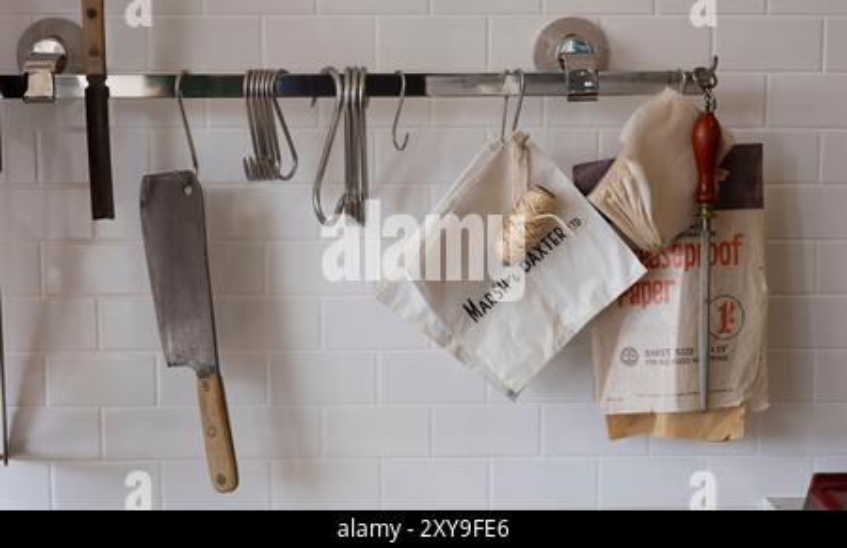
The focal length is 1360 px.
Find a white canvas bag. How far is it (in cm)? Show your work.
Pixel: (543, 283)
Endpoints: (448, 351), (578, 191)
Size in pixels = sqrt((578 - 448)**2 + (351 - 191)**2) = 206 px
Physical size ~ 27.4 cm
Depth = focal length * physical size / size in pixels = 1360 * 27.4 / 206 = 180.9 cm
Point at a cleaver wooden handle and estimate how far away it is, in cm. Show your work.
Pixel: (217, 434)
Endpoints: (209, 375), (226, 492)
Size in pixels = sqrt((226 - 209)**2 + (492 - 375)**2) = 118 px
Physical size ~ 16.0 cm
Depth = focal length * physical size / size in pixels = 1360 * 16.0 / 118 = 184.4 cm
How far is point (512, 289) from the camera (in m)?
1.813
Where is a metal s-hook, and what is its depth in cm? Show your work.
Pixel: (328, 142)
Endpoints: (319, 221), (337, 72)
Size in pixels = sqrt((337 - 319)**2 + (221 - 72)**2) = 150 px
Physical size ~ 20.1 cm
Depth = focal length * physical size / size in pixels = 1360 * 20.1 / 150 = 182.2 cm
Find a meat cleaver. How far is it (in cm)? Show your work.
Pixel: (187, 304)
Endpoints: (160, 176), (224, 492)
Size in pixels = sqrt((224 - 160)**2 + (492 - 176)**2) = 322 px
Physical size ~ 43.4 cm
Depth = focal length * physical size / size in pixels = 1360 * 43.4 / 322 = 183.3 cm
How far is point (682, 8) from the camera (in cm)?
188.8
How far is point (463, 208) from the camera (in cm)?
180.5
